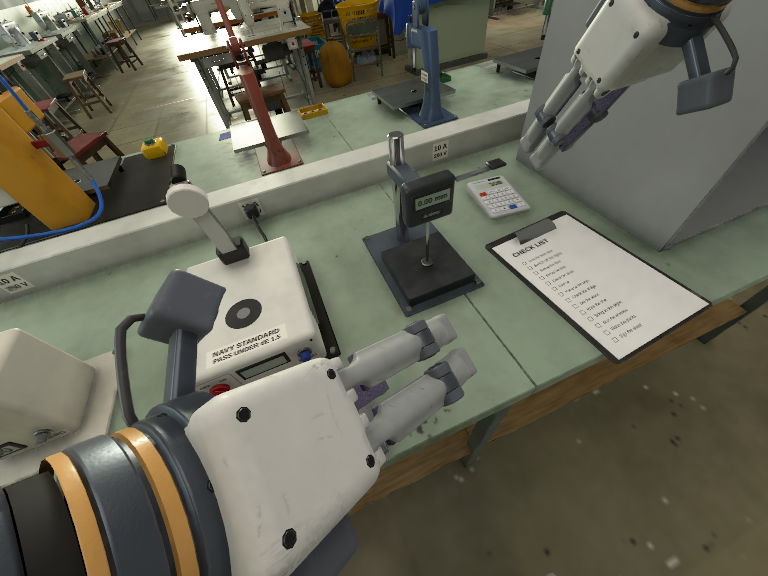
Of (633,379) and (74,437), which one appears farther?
(633,379)

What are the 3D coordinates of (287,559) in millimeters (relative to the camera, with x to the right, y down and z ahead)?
(-25, 69, 76)

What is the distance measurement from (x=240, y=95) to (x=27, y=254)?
2601mm

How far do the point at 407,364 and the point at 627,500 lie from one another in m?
1.304

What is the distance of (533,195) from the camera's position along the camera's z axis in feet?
2.461

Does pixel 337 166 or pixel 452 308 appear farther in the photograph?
pixel 337 166

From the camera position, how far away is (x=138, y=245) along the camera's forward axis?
72.9cm

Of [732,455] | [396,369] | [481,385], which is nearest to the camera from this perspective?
[396,369]

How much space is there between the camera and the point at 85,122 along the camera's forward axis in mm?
4127

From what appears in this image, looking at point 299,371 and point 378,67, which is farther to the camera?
point 378,67

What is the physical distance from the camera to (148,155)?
1103mm

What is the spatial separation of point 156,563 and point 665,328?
0.658m

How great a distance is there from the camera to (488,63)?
1433 mm

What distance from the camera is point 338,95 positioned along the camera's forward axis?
374.8cm

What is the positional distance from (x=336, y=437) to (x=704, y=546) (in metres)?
1.436

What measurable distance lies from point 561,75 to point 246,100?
274.0cm

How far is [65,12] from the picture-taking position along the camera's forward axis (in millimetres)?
5784

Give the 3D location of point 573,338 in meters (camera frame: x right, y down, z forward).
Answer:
(0.315, 0.084, 0.495)

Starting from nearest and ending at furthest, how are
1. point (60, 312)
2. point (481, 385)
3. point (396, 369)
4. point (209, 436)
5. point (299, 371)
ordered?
1. point (209, 436)
2. point (299, 371)
3. point (396, 369)
4. point (481, 385)
5. point (60, 312)

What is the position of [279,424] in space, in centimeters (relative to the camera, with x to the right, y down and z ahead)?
(-3.2, 4.2, 9.1)

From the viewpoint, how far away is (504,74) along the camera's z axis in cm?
132.4

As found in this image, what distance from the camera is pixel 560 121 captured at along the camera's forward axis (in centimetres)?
30.9

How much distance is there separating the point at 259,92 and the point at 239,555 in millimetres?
1058
